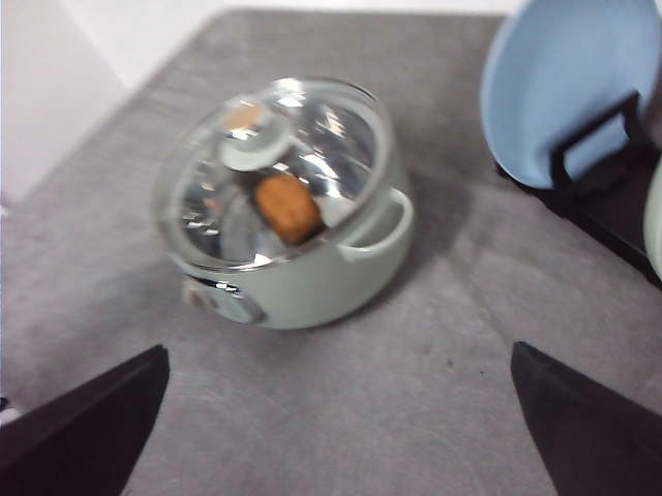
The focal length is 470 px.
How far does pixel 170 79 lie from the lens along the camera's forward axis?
887 millimetres

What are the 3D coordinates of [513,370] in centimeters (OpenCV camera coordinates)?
(4.0, 2.9, 11.0)

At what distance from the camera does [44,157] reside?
1428 millimetres

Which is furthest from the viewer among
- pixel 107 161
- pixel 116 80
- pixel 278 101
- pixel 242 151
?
pixel 116 80

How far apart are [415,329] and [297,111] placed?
263 mm

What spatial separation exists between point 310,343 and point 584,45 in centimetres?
39.2

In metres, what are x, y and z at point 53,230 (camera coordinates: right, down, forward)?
(-0.440, -0.024, 0.721)

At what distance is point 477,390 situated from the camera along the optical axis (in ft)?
1.314

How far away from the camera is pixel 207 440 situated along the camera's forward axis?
455 millimetres

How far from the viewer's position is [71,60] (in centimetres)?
135.3

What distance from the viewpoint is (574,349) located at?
39.9cm

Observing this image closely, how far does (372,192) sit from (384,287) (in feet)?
0.431

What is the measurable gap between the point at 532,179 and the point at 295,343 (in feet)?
0.952

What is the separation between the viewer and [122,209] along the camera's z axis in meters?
0.701

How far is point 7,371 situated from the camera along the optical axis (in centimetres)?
58.6

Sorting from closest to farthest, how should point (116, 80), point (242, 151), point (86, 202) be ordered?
point (242, 151), point (86, 202), point (116, 80)

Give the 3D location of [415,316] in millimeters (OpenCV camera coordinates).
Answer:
(74, 69, 459)

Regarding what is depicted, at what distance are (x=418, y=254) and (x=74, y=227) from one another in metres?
0.529

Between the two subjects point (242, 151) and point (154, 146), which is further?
point (154, 146)

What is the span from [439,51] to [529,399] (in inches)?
26.56

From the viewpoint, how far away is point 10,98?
1290 mm

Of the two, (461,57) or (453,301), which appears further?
(461,57)

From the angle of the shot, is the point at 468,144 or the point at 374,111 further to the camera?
the point at 468,144
